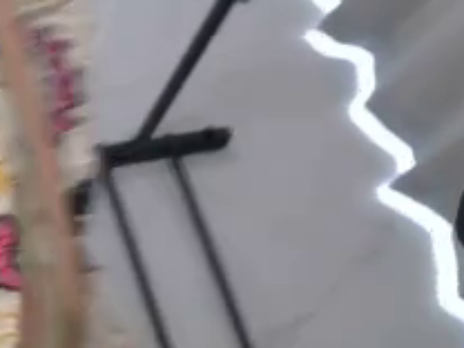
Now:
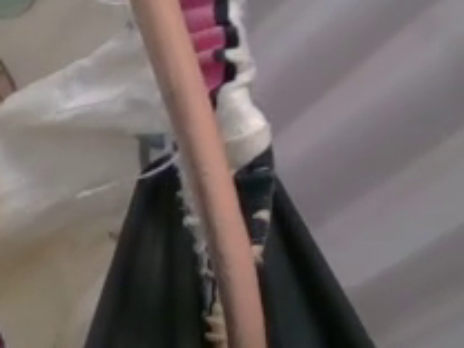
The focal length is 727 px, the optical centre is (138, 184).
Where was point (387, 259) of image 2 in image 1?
out of view
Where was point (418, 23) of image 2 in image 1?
out of view
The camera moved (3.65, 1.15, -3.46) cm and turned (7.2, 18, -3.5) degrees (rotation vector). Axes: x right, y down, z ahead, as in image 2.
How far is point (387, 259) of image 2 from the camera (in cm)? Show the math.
Same point in image 1: out of view, so can't triangulate
Depth by eye ≈ 126.6 cm
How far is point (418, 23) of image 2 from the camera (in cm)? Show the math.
Same point in image 1: out of view, so can't triangulate
Depth by eye ≈ 118.1 cm
